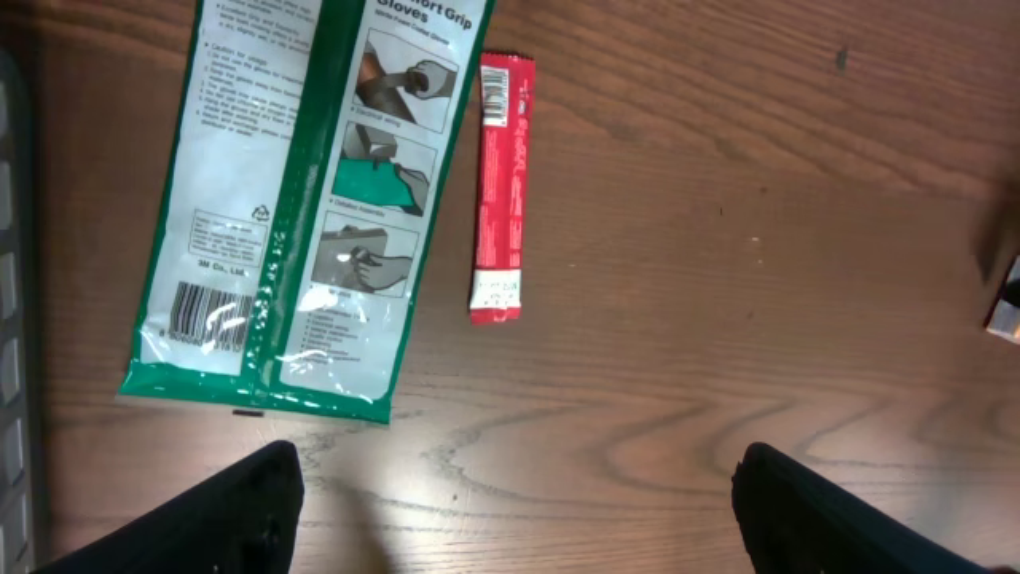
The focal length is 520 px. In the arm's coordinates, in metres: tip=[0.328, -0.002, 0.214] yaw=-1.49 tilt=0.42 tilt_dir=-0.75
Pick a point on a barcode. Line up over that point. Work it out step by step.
Barcode: pixel (211, 311)
Spot straight below the gripper: (395, 284)
Offset right in the picture ~ -0.093 m
Offset up in the picture ~ -0.012 m
Picture right, in the arm's axes = (cos(yaw), sin(yaw)) = (cos(-1.49), sin(-1.49)) = (0.081, -0.997)
Picture up, in the arm's axes = (-sin(yaw), cos(yaw)) = (0.997, 0.081)
Move = offset right * picture right + offset up * picture up = -0.093 * (0.081, -0.997) + (-0.012) * (0.997, 0.081) = (-0.019, 0.092) m
Target = tip + move = (0.328, -0.002) + (-0.019, 0.092) = (0.309, 0.090) m
Distance to move = sqrt((-0.019)**2 + 0.092**2) = 0.094 m
Already lined up (within 0.02 m)? 0.094 >= 0.02, so no
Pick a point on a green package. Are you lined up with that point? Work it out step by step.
Green package: pixel (324, 101)
Spot straight below the gripper: (395, 284)
Offset right in the picture ~ -0.032 m
Offset up in the picture ~ 0.095 m
Picture right, in the arm's axes = (cos(yaw), sin(yaw)) = (cos(-1.49), sin(-1.49)) = (0.081, -0.997)
Picture up, in the arm's axes = (-sin(yaw), cos(yaw)) = (0.997, 0.081)
Move = offset right * picture right + offset up * picture up = -0.032 * (0.081, -0.997) + 0.095 * (0.997, 0.081) = (0.092, 0.040) m
Target = tip + move = (0.328, -0.002) + (0.092, 0.040) = (0.420, 0.038) m
Distance to move = sqrt(0.092**2 + 0.040**2) = 0.100 m
Lined up (within 0.02 m)? 0.100 >= 0.02, so no
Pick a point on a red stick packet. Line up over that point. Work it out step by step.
Red stick packet: pixel (507, 69)
Spot straight below the gripper: (395, 284)
Offset right in the picture ~ 0.066 m
Offset up in the picture ~ 0.120 m
Picture right, in the arm's axes = (cos(yaw), sin(yaw)) = (cos(-1.49), sin(-1.49)) = (0.081, -0.997)
Picture up, in the arm's axes = (-sin(yaw), cos(yaw)) = (0.997, 0.081)
Move = offset right * picture right + offset up * picture up = 0.066 * (0.081, -0.997) + 0.120 * (0.997, 0.081) = (0.125, -0.056) m
Target = tip + move = (0.328, -0.002) + (0.125, -0.056) = (0.453, -0.058) m
Distance to move = sqrt(0.125**2 + (-0.056)**2) = 0.137 m
Already lined up (within 0.02 m)? 0.137 >= 0.02, so no
